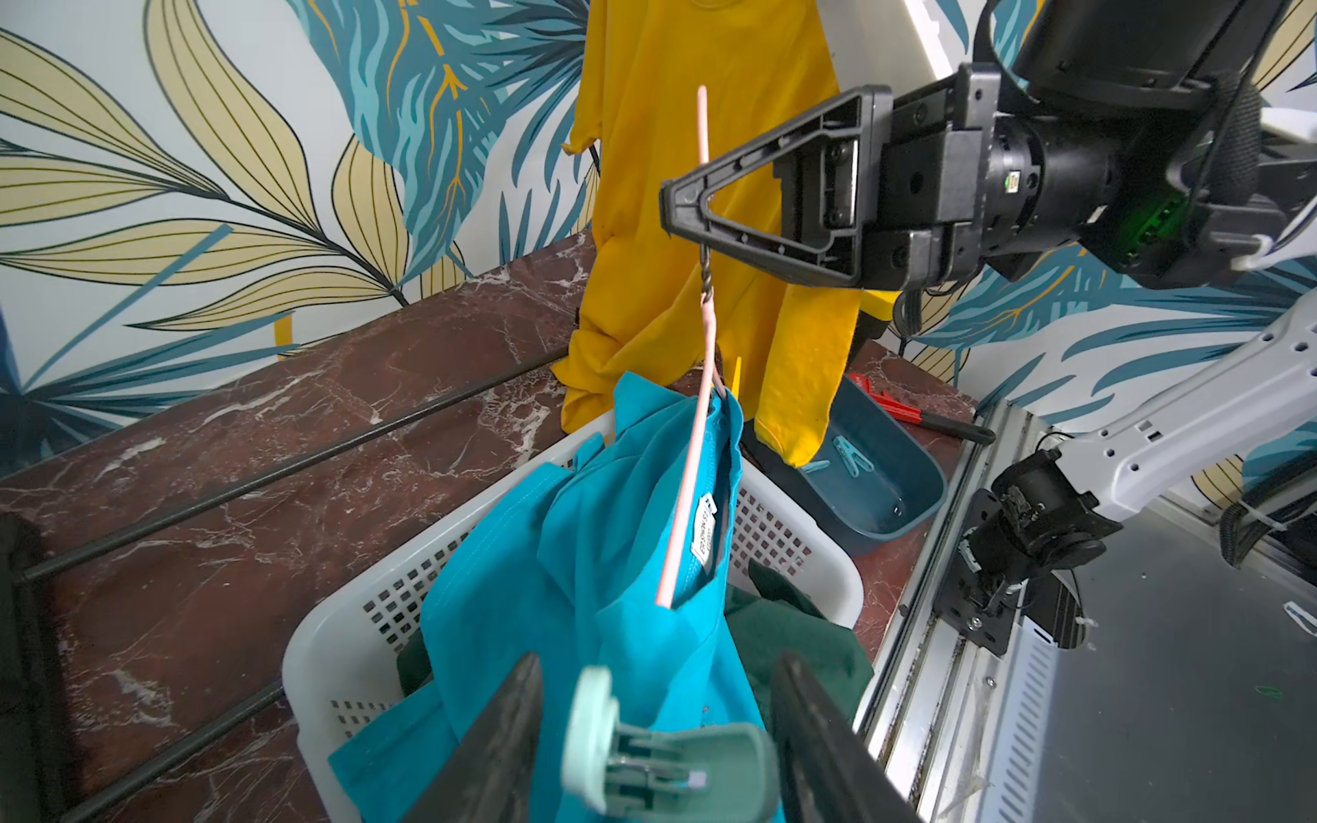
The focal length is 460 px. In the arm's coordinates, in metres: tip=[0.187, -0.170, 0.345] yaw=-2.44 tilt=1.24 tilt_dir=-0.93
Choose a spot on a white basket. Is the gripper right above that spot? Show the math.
White basket: at (340, 658)
Where the gripper would land: below the image
Offset right in the image ~ -0.170 m
Offset up in the image ~ 0.072 m
Image right, in the arm's axes = (cos(yaw), sin(yaw)) = (cos(-2.44), sin(-2.44)) = (-0.764, -0.645)
Image up, in the arm's axes = (-sin(yaw), cos(yaw)) = (0.645, -0.764)
Move = offset right * image right + offset up * image up = -0.170 * (-0.764, -0.645) + 0.072 * (0.645, -0.764) = (0.176, 0.055) m
New position = tip + move = (0.187, -0.170) + (0.176, 0.055) = (0.363, -0.115) m
Length of the move = sqrt(0.176**2 + 0.055**2) = 0.184 m
Lined up (within 0.02 m)? 0.184 >= 0.02, so no
